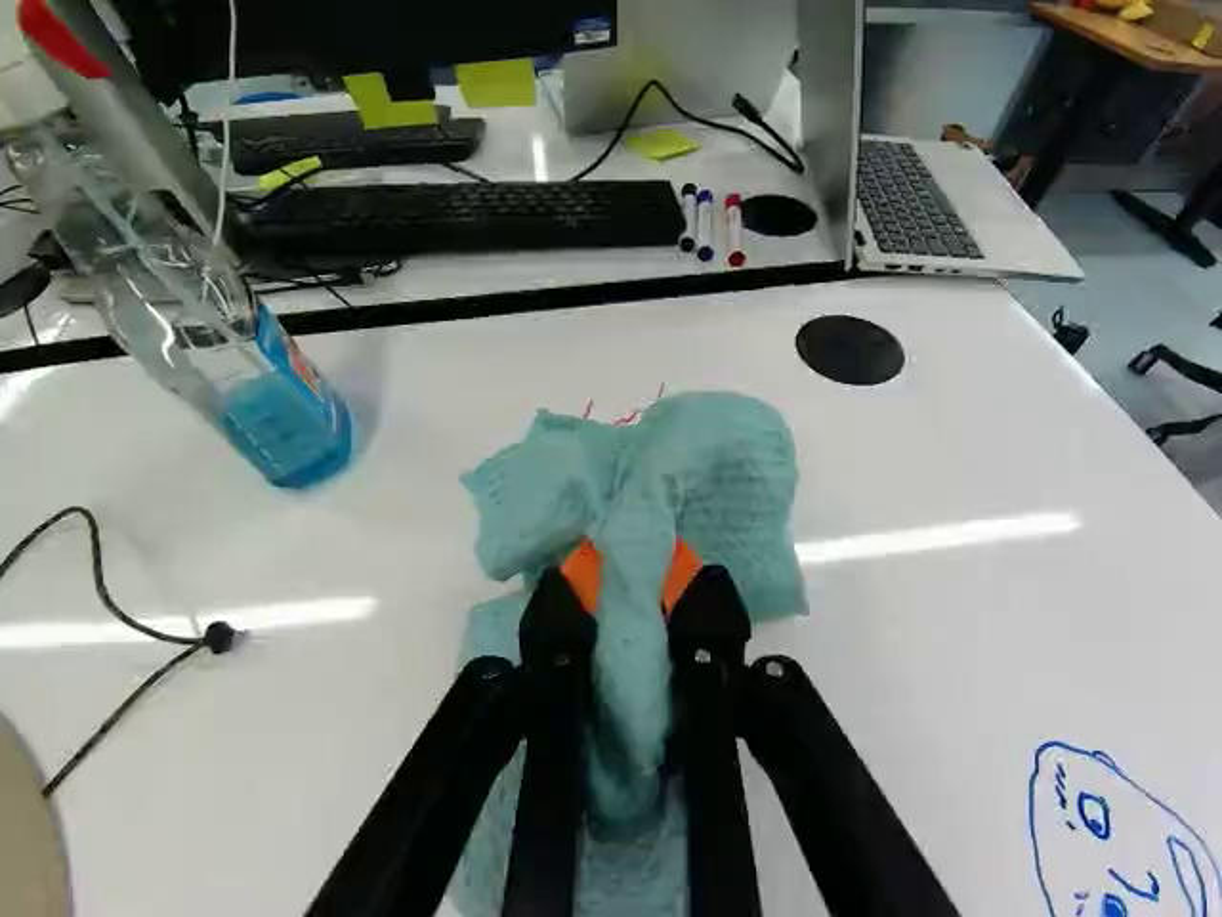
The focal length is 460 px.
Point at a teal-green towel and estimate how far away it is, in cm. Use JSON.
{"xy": [701, 472], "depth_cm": 16.4}
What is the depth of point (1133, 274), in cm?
182.7
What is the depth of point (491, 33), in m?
0.391
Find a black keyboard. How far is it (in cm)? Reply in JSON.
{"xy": [392, 220], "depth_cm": 45.0}
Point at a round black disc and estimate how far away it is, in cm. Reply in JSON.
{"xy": [846, 348], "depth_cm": 39.9}
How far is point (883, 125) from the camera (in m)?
1.811
